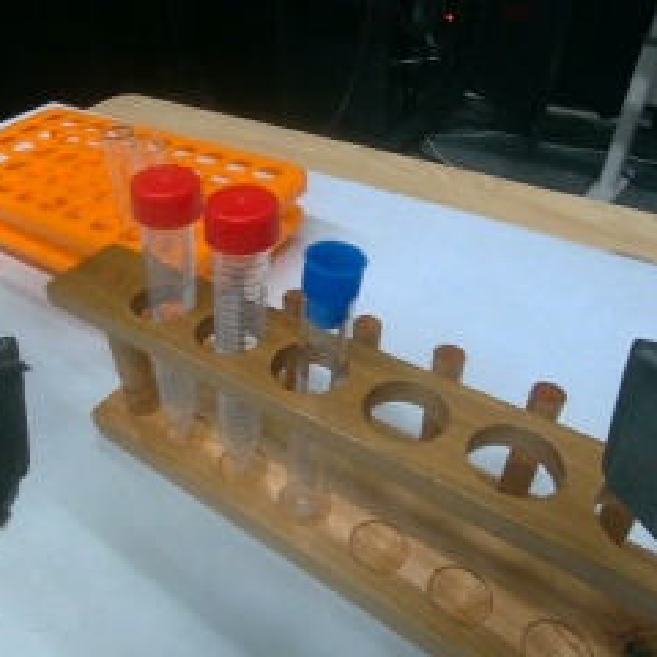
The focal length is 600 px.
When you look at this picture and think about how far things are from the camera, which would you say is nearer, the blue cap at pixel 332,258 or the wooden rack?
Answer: blue cap
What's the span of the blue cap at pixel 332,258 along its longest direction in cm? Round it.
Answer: 2
